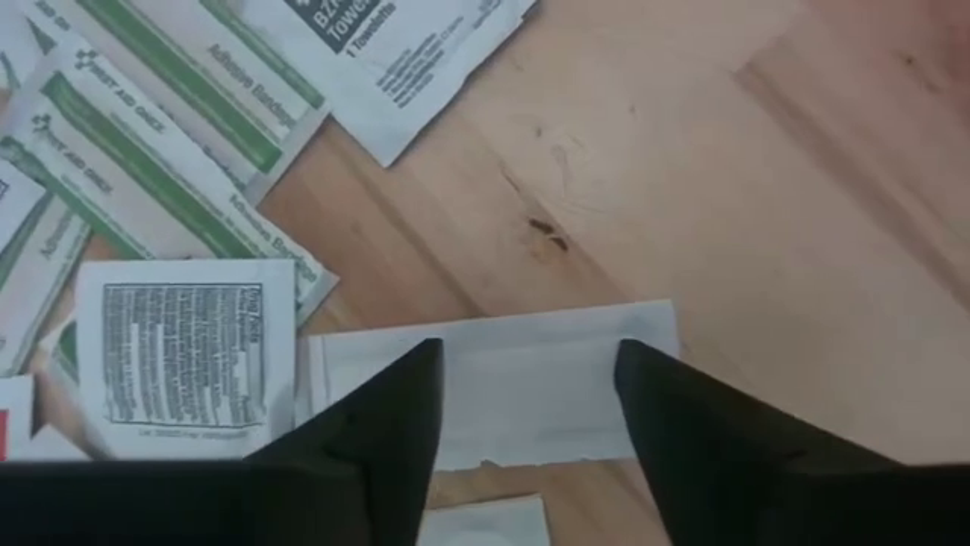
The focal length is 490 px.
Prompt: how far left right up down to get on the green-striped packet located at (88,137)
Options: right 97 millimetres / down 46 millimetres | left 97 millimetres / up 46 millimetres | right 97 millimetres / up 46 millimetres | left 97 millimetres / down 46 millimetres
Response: left 97 millimetres / up 46 millimetres

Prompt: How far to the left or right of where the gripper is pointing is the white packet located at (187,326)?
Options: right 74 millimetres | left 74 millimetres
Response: left 74 millimetres

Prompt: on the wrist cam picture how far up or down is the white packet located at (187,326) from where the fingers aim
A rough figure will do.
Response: Up 9 millimetres.

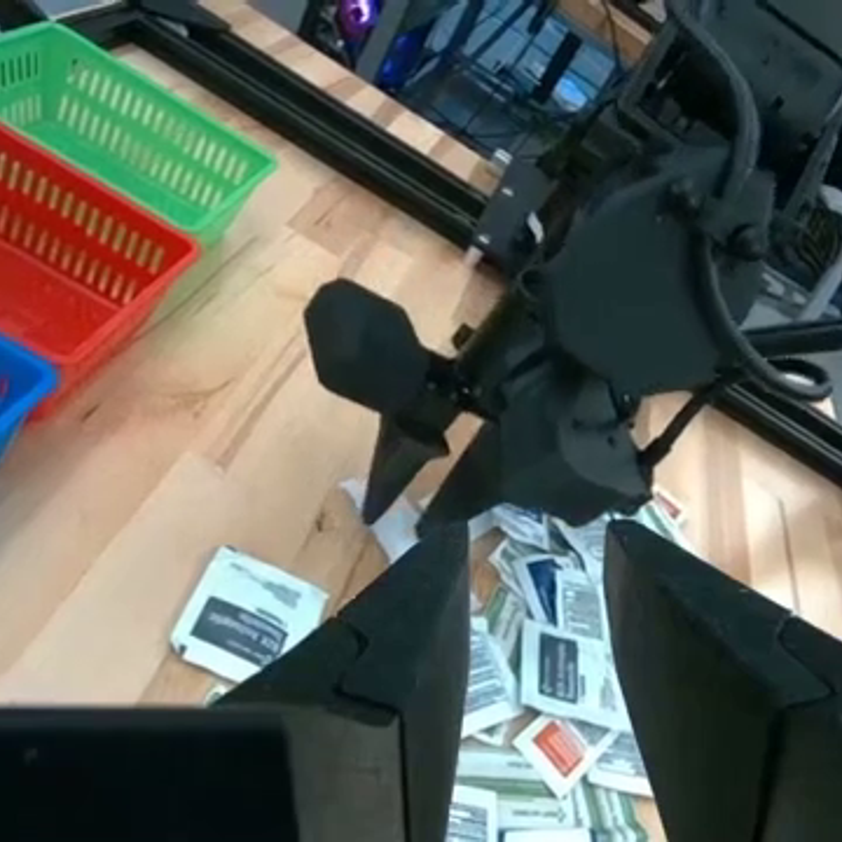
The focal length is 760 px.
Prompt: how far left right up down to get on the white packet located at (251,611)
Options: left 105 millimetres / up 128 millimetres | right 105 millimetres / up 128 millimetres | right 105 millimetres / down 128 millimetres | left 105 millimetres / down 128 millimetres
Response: left 105 millimetres / down 128 millimetres

